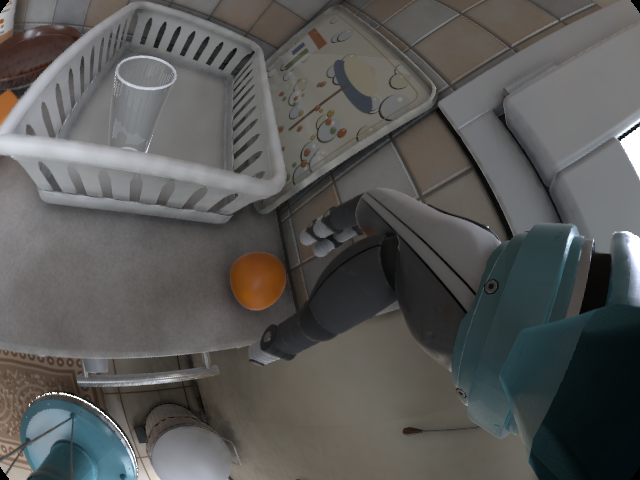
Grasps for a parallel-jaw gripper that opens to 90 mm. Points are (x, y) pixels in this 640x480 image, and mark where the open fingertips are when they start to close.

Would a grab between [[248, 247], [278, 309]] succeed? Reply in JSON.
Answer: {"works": true}

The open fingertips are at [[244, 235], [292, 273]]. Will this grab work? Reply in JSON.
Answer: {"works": false, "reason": "slips"}

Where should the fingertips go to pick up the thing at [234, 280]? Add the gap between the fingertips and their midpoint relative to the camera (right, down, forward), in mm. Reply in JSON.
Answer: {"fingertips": [[238, 248], [274, 312]], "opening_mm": 90, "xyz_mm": [-78, 50, 278]}

